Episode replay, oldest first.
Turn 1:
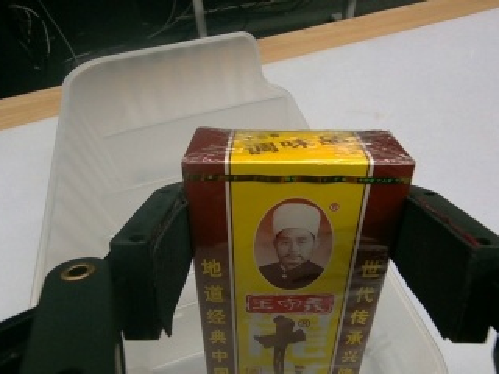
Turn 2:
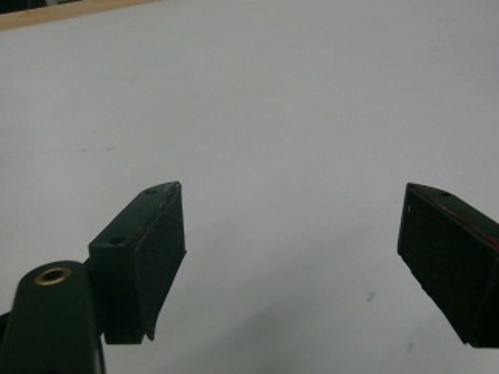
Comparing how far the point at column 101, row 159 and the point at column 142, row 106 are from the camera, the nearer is the point at column 101, row 159.
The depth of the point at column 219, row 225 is 15.9 cm.
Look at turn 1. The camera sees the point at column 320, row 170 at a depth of 8.3 cm.
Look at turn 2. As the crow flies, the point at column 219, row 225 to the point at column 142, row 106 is 10.4 cm.
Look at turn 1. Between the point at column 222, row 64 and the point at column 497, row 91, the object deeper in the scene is the point at column 497, row 91.
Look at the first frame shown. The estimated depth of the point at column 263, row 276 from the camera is 9.6 cm.
